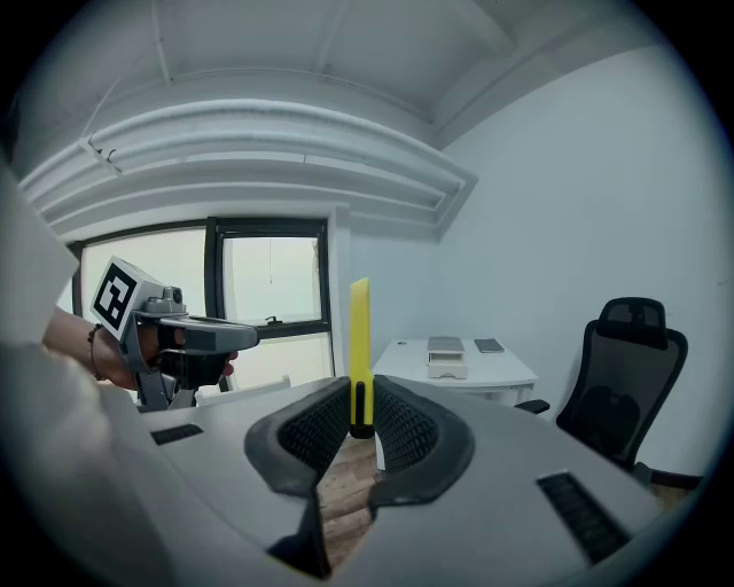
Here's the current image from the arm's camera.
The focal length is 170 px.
the knife near [358, 345] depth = 4.3 inches.
the surface at [351, 282] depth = 46.4 inches.
the surface at [247, 211] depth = 39.5 inches.
the surface at [359, 232] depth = 49.2 inches.
the surface at [328, 235] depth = 51.4 inches.
the surface at [215, 362] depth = 6.2 inches.
the surface at [497, 328] distance to camera = 43.0 inches.
